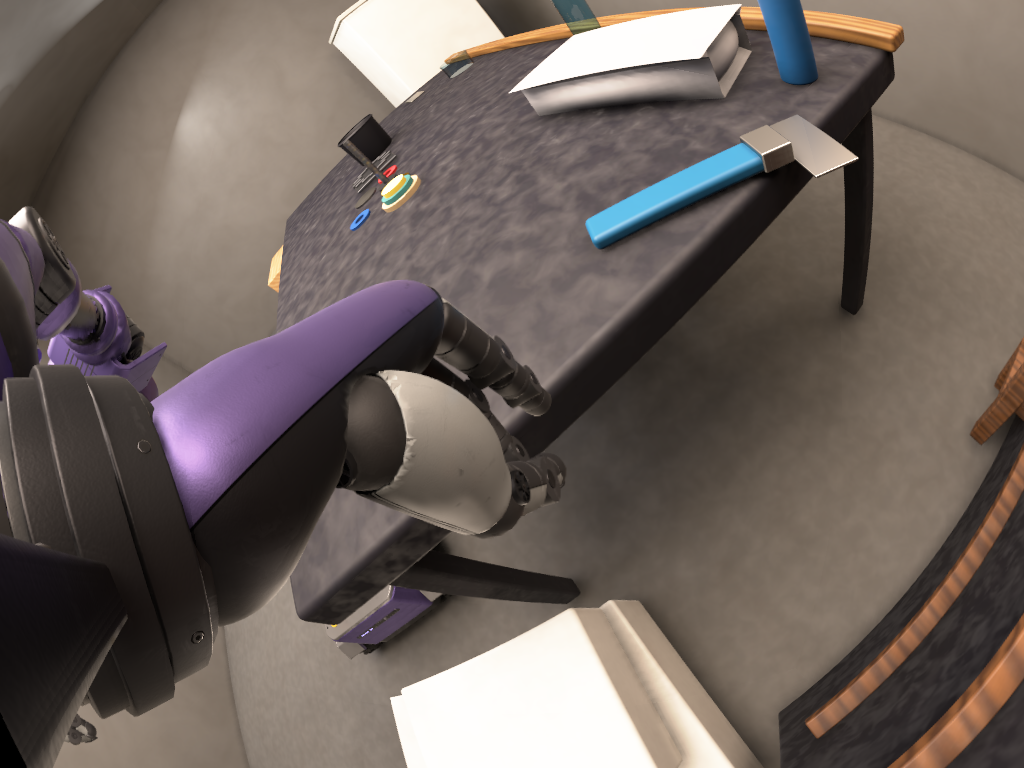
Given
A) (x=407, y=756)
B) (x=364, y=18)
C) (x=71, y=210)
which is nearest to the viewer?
(x=407, y=756)

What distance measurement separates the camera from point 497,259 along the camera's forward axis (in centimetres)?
58.2

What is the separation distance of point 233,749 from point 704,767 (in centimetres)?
250.5

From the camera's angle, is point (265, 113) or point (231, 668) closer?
point (231, 668)

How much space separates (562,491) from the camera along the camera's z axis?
1.25m

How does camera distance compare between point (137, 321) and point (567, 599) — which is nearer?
point (567, 599)

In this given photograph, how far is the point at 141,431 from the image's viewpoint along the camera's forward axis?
0.07 meters

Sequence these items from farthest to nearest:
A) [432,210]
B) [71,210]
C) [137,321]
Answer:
[137,321] → [71,210] → [432,210]

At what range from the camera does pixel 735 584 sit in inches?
33.41

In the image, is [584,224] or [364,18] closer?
[584,224]

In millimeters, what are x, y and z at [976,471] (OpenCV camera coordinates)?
(1154, 217, 562)

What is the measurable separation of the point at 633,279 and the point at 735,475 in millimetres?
801

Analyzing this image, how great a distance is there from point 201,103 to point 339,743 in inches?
171.20

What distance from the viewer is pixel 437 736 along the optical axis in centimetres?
67.8

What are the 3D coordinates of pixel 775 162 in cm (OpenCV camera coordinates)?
(29.8, -25.1, 36.4)

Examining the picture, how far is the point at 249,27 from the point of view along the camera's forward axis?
6.695 feet

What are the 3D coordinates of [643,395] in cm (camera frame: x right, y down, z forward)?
(40.5, 3.5, 125.0)

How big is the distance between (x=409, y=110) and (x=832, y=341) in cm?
193.9

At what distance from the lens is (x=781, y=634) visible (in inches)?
28.40

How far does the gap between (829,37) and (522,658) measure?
1302 mm

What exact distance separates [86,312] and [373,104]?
11.647 feet

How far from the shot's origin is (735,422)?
104.4 cm

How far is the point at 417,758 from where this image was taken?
3.282ft
